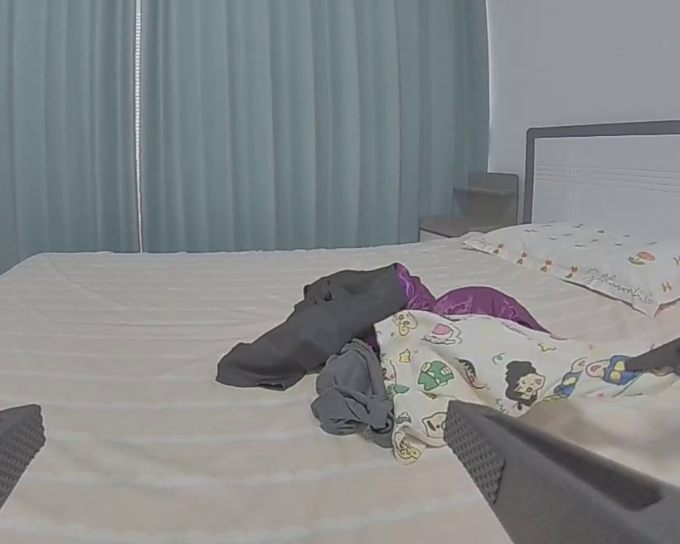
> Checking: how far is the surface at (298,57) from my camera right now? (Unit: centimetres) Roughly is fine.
~165 cm
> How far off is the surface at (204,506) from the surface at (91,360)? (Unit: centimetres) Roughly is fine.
~39 cm
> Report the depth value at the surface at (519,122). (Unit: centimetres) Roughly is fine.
~184 cm
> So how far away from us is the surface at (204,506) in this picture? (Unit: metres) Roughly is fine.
~0.39 m
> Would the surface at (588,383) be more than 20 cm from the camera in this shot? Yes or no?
yes
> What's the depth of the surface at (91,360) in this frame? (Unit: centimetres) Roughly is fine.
~64 cm
